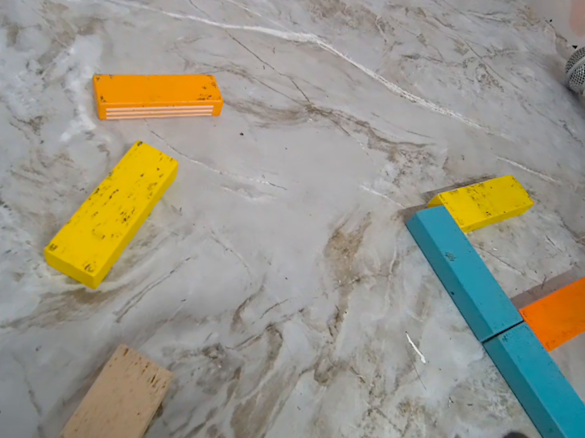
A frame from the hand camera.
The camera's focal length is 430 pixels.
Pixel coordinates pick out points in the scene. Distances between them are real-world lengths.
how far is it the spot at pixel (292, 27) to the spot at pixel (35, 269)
about 31.0 cm

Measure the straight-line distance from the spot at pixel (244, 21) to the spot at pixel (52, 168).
about 22.5 cm

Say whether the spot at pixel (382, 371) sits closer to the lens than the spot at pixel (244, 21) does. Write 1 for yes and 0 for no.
1

